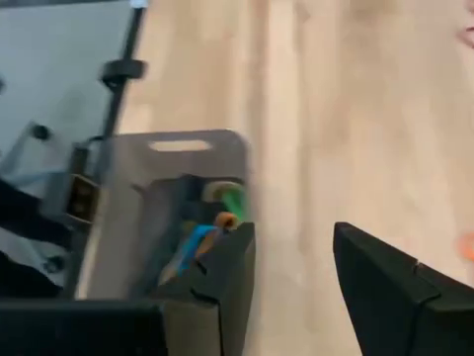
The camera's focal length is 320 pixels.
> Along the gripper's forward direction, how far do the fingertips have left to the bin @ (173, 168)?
0.221 m
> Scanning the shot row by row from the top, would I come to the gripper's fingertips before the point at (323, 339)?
Yes
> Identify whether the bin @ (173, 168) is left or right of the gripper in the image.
Left
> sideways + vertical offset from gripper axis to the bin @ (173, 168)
Left: 0.104 m, down: 0.051 m
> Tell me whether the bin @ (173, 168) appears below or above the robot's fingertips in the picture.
Above
